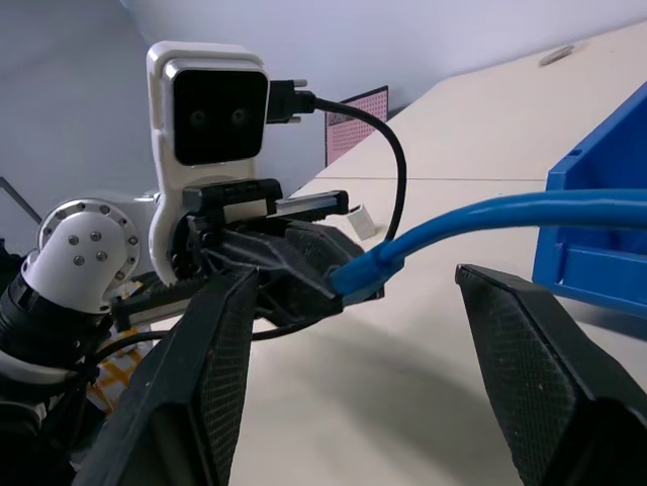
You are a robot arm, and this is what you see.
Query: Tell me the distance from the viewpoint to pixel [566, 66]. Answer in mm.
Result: 549 mm
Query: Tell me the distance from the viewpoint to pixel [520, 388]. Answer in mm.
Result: 71 mm
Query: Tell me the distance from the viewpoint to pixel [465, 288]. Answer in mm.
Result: 96 mm
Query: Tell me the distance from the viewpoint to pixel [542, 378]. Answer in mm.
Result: 64 mm
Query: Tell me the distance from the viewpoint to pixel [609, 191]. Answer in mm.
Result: 60 mm
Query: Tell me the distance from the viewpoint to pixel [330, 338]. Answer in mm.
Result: 330 mm
